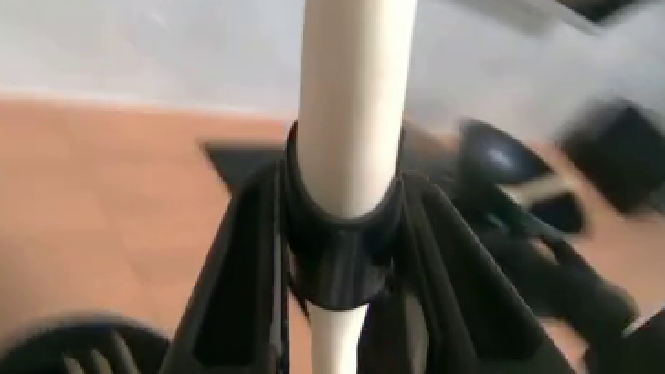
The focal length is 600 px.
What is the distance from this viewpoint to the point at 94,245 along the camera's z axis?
1.960 ft

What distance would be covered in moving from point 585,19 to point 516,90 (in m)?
0.384

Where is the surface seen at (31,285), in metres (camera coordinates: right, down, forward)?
(-0.277, 0.090, 0.519)

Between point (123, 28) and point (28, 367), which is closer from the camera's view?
point (28, 367)

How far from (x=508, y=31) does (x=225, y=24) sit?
67.2 cm

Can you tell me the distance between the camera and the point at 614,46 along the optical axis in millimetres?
1554

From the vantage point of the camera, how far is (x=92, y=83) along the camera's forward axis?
2.562 feet

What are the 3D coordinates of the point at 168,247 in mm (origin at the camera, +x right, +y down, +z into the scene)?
(-189, 69, 663)

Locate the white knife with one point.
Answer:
(357,42)

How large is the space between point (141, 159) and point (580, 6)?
0.787m

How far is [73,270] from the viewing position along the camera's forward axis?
0.558 meters

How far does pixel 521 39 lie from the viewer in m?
1.315

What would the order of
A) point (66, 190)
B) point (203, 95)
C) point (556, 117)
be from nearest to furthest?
1. point (66, 190)
2. point (203, 95)
3. point (556, 117)

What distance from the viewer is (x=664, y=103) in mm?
2100

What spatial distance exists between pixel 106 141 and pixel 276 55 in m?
0.329

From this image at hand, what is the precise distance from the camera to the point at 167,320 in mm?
586

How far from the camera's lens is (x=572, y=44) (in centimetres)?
144.8

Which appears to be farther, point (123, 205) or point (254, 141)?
point (254, 141)
